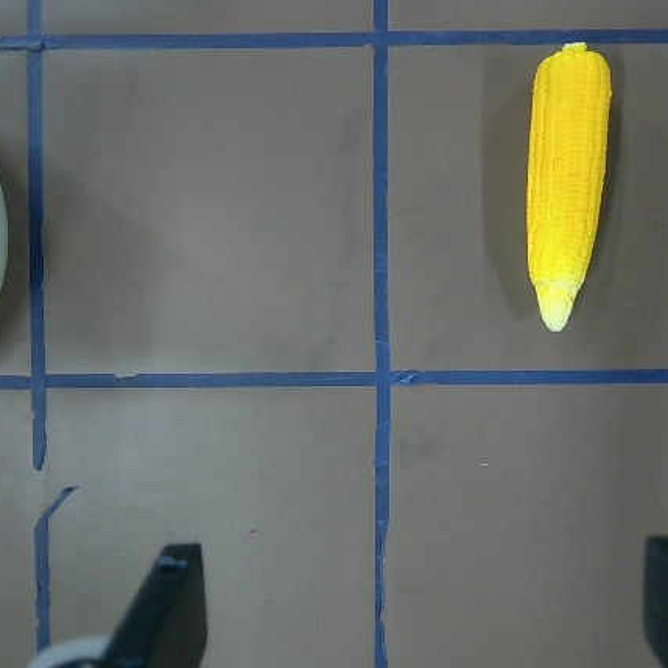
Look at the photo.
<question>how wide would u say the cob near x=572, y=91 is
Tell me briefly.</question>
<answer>Approximately 47 millimeters.</answer>
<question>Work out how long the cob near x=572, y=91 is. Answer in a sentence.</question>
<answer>I'd guess 188 millimeters.</answer>
